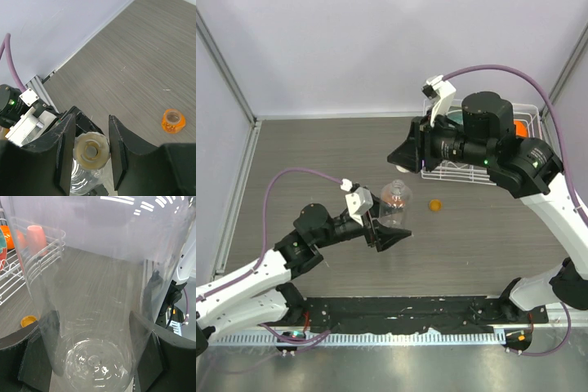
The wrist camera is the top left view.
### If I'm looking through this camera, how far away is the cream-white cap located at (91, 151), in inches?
5.2 in from the camera.

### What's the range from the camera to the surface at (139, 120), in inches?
Maybe 21.9 in.

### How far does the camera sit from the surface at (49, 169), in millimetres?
It's 63 mm away.

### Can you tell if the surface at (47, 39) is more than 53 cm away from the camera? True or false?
true

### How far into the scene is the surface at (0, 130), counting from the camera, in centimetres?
Maybe 70.0 cm.

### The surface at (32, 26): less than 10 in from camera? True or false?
false

